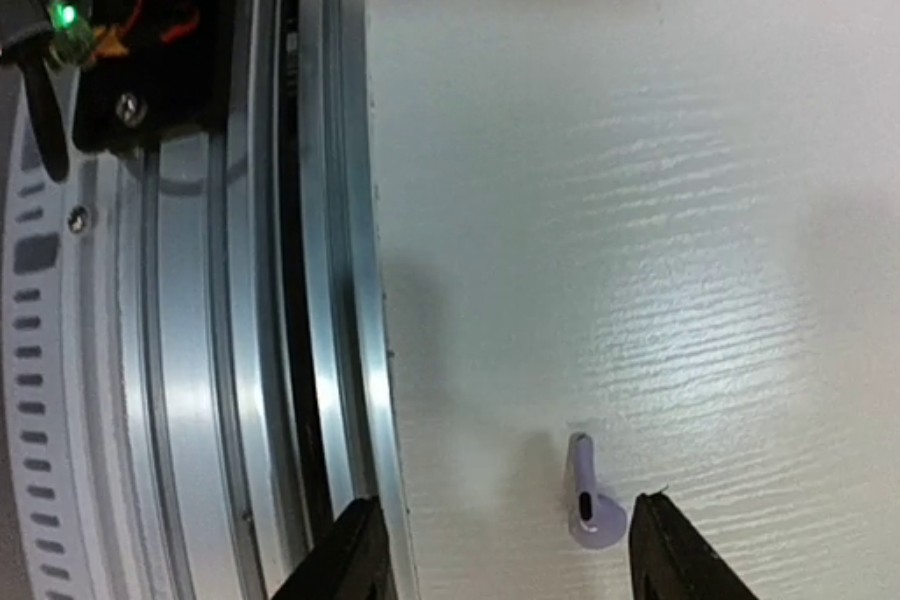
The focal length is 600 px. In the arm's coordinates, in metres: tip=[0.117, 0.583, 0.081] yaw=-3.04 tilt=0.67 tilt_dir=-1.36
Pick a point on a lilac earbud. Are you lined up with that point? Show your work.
Lilac earbud: pixel (592, 509)
Where the gripper would land if it went straight down: (528, 459)
Gap right in the image ≈ 0.018 m
Gap up in the image ≈ -0.014 m
Image right, in the arm's axes = (cos(yaw), sin(yaw)) = (cos(-3.04), sin(-3.04)) = (-0.995, -0.101)
Image up, in the arm's axes = (-sin(yaw), cos(yaw)) = (0.101, -0.995)
Move = gap right * image right + gap up * image up = 0.018 * (-0.995, -0.101) + (-0.014) * (0.101, -0.995) = (-0.019, 0.012) m
Goal = tip + move = (0.117, 0.583) + (-0.019, 0.012) = (0.098, 0.595) m
Length of the move = sqrt((-0.019)^2 + 0.012^2) = 0.022 m
Lined up (within 0.02 m)? 0.022 >= 0.02, so no
